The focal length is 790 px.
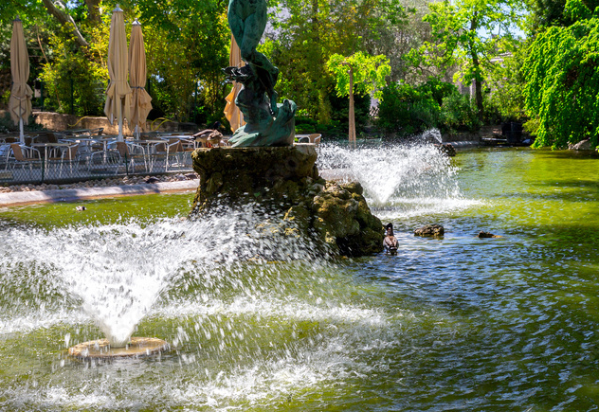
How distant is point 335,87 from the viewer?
36.0 metres

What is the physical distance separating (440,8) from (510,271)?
1493 inches

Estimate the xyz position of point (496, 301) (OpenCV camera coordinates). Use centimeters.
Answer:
(169, 82, 665)

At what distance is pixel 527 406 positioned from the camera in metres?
4.31

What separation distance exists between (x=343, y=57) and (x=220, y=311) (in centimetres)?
2938

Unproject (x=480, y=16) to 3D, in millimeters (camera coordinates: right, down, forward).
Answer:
(10003, -10510, 42898)

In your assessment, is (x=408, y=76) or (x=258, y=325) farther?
(x=408, y=76)

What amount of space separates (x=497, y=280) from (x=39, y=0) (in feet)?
105

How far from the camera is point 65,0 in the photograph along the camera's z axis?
134ft

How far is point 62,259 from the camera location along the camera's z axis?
8.70m

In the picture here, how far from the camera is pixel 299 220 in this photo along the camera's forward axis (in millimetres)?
9484

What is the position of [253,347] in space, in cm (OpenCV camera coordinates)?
(-33, 101, 566)

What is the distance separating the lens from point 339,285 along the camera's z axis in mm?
7568

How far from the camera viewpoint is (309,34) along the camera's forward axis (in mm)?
35729

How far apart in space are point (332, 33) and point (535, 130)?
1020cm

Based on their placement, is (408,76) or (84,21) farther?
(408,76)

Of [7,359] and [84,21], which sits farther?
[84,21]

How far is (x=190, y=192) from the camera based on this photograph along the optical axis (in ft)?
51.2

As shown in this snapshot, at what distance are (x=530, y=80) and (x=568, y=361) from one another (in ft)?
86.7

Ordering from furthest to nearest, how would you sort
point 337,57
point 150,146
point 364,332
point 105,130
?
point 337,57 → point 105,130 → point 150,146 → point 364,332

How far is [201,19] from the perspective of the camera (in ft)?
82.8

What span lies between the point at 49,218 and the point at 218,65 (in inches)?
857

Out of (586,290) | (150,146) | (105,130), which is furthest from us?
(105,130)
